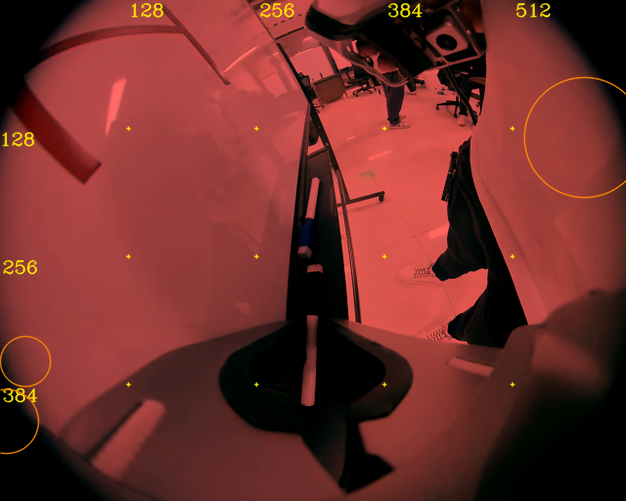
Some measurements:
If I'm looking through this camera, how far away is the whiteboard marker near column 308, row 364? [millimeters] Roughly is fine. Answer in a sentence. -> The camera sees the whiteboard marker near column 308, row 364 at a depth of 99 millimetres.
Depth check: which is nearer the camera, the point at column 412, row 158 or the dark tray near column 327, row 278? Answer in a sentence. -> Of the dark tray near column 327, row 278 and the point at column 412, row 158, the one nearer the lens is the dark tray near column 327, row 278.
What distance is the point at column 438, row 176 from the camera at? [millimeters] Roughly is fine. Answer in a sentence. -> The distance from the camera to the point at column 438, row 176 is 1058 millimetres.
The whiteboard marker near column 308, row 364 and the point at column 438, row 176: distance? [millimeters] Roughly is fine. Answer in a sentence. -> The whiteboard marker near column 308, row 364 and the point at column 438, row 176 are 1704 millimetres apart.
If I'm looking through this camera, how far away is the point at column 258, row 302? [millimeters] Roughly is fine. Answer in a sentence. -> Measured from the camera, the point at column 258, row 302 is 87 millimetres away.
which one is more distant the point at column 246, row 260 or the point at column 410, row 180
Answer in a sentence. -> Between the point at column 246, row 260 and the point at column 410, row 180, the more distant from the lens is the point at column 410, row 180.
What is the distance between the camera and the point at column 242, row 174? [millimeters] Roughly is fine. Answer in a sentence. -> Measured from the camera, the point at column 242, row 174 is 94 millimetres away.
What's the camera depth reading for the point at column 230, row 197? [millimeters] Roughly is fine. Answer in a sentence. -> In this image, the depth of the point at column 230, row 197 is roughly 82 millimetres.
